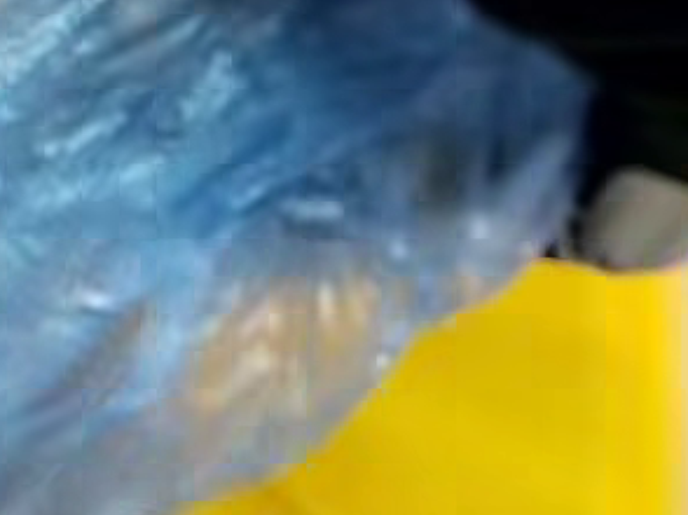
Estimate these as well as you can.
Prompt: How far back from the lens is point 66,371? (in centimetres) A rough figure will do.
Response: ~10 centimetres

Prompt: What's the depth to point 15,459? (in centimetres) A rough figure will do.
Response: ~10 centimetres

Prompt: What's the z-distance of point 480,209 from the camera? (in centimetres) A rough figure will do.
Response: ~10 centimetres

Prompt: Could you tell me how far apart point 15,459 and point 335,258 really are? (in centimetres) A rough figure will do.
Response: ~5 centimetres

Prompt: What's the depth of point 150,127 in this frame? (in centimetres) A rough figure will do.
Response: ~9 centimetres

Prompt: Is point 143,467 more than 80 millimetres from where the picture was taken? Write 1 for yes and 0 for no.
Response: 1

